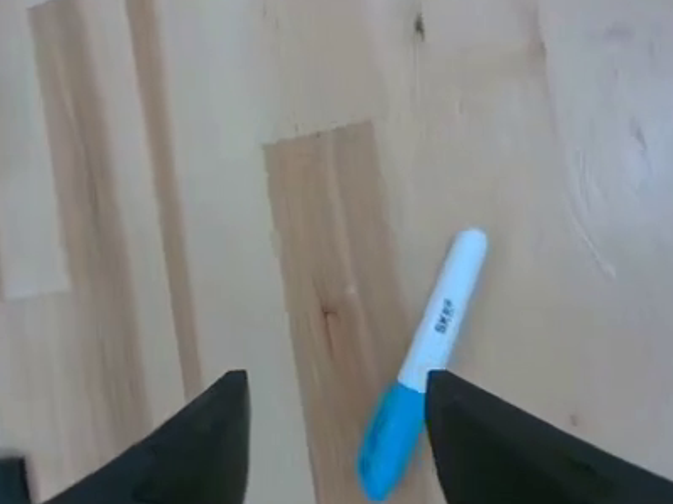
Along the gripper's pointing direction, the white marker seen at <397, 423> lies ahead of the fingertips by 1.9in.
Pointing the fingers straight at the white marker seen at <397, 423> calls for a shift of 0.9in right and 1.6in down.
